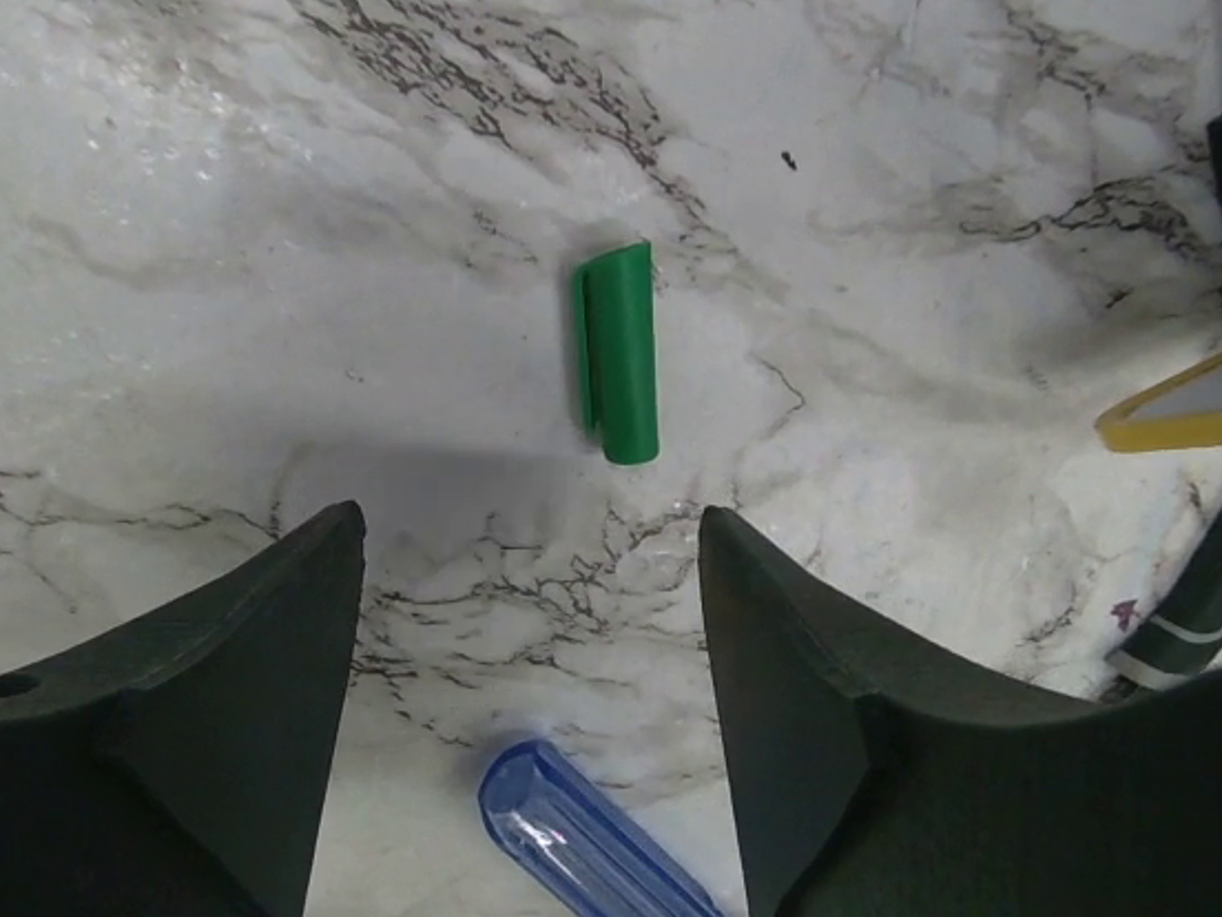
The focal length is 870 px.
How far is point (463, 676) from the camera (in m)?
0.18
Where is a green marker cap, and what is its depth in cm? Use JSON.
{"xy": [618, 348], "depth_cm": 16.2}
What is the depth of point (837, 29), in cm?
16.7
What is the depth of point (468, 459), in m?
0.17
